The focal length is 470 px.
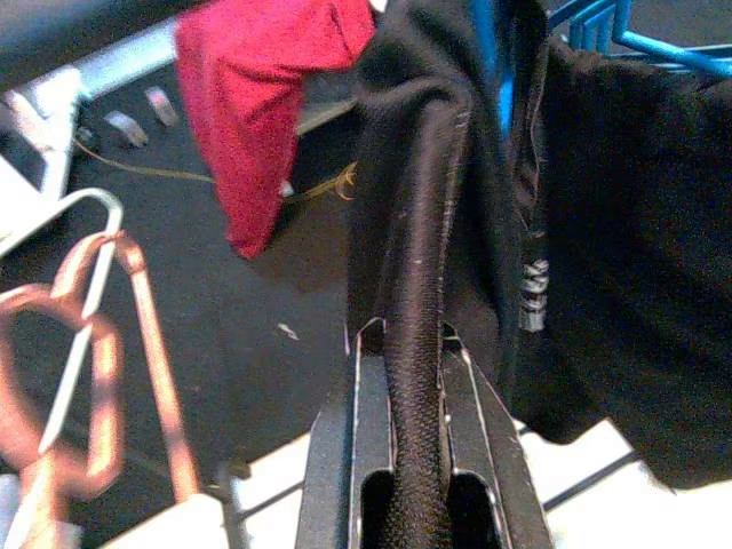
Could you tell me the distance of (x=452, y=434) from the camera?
0.069m

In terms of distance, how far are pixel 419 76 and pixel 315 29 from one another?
110.8 cm

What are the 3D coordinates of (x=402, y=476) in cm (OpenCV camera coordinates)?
(0.5, 2.9, 6.6)

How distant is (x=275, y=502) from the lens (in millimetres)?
838

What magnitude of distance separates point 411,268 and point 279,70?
1080 millimetres

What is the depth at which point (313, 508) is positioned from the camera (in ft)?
0.203

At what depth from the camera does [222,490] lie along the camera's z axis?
33.23 inches

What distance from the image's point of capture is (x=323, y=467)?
0.067 metres

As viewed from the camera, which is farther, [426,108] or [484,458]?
[426,108]

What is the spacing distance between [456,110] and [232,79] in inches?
43.39

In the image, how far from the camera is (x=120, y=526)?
889 mm

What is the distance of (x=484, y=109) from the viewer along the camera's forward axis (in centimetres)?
11.5

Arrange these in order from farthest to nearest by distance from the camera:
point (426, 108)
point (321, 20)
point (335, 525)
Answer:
point (321, 20) > point (426, 108) > point (335, 525)

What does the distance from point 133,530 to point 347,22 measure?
1150 millimetres

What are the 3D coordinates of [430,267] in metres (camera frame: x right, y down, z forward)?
(0.011, -0.001, 0.084)

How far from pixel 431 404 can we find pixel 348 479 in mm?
17

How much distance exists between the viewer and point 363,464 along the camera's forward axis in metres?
0.064

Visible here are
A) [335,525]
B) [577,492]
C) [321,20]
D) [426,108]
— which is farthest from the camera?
[321,20]

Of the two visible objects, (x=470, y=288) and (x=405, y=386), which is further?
(x=470, y=288)

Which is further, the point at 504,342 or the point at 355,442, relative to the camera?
the point at 504,342

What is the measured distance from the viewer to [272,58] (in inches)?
42.01

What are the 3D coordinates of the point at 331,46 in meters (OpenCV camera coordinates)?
(-0.089, -0.521, 1.065)
